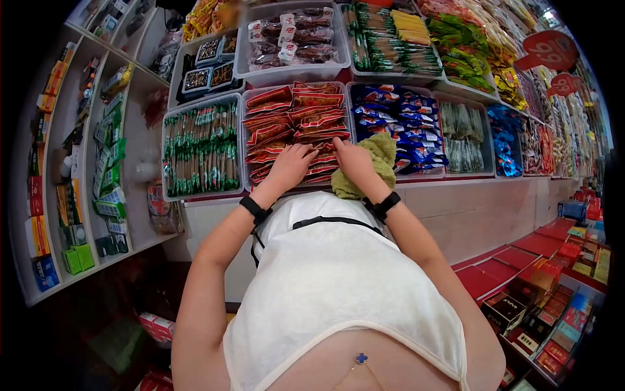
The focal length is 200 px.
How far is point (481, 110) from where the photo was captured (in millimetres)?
526

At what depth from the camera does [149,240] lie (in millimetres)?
971

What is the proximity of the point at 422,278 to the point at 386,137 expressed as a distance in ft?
1.17

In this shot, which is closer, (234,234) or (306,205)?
(234,234)

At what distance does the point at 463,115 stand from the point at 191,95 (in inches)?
37.85

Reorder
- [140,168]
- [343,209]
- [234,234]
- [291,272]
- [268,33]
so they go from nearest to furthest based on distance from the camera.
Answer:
[291,272] → [234,234] → [343,209] → [268,33] → [140,168]

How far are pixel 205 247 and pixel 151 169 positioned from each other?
1.19 m

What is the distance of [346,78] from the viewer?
1.643ft

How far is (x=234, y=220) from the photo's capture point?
355mm

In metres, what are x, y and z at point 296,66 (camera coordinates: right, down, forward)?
(-0.042, -0.336, 0.422)

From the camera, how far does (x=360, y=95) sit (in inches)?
19.97

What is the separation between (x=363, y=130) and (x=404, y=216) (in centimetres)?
26.7

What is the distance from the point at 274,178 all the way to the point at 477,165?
0.74 meters

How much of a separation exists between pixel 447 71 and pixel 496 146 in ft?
1.24

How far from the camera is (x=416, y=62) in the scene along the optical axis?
40.3 centimetres

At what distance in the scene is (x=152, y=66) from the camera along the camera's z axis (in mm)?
785

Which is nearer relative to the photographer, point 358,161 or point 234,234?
point 234,234

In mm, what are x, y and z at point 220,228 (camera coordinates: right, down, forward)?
(-172, 52, 341)

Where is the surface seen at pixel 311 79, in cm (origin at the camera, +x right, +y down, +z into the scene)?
(-0.7, -34.8, 50.0)

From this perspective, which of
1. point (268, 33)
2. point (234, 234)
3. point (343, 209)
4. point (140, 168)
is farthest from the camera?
point (140, 168)

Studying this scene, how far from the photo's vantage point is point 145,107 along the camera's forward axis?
2.904 ft

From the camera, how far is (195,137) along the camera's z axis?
502mm
